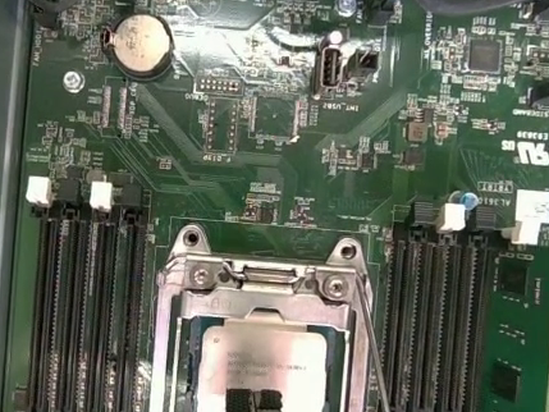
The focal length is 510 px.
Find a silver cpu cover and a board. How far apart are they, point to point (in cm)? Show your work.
Silver cpu cover: at (266, 300), depth ≈ 17.4 cm
Board: at (232, 146), depth ≈ 18.1 cm
Difference in the image plane ≈ 5.5 cm
Depth difference = 18.1 - 17.4 = 0.7 cm
Straight-line distance = sqrt(difference in the image plane^2 + depth difference^2) = sqrt(5.5^2 + 0.7^2) = 5.5 cm
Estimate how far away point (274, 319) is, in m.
0.174
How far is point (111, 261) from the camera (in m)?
0.178
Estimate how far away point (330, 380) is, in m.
0.178
